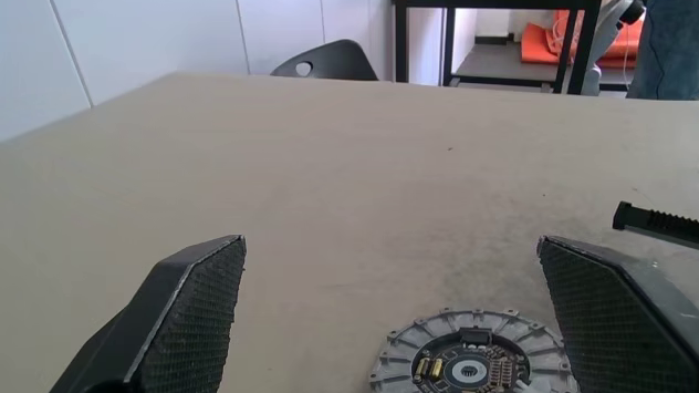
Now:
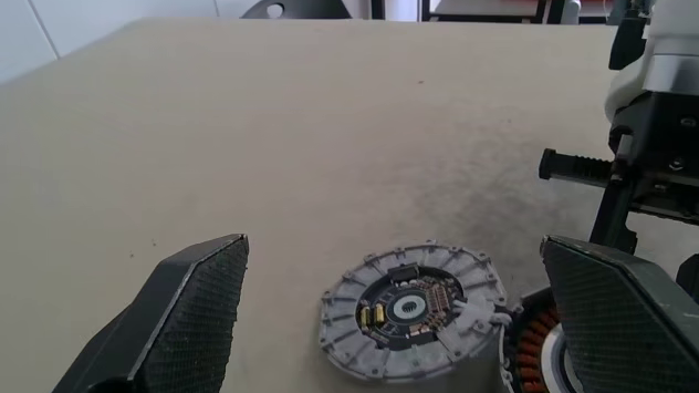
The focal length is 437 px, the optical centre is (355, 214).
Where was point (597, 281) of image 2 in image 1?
on the gripper
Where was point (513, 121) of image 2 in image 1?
[548, 196]
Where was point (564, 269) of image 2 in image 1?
on the gripper
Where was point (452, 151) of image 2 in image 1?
[485, 225]
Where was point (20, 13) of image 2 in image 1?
[63, 64]
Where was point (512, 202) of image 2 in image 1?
hidden
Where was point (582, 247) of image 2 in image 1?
on the gripper
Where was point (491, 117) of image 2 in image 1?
[524, 191]
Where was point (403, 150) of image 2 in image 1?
[432, 221]
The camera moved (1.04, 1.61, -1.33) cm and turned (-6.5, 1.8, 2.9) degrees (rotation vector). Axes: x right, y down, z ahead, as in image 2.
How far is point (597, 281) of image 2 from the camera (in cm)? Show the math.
Same point in image 1: it moves with the camera, so can't triangulate
Depth ≈ 8.0 cm
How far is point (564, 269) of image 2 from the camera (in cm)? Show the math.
Same point in image 1: it moves with the camera, so can't triangulate
Depth ≈ 9.4 cm
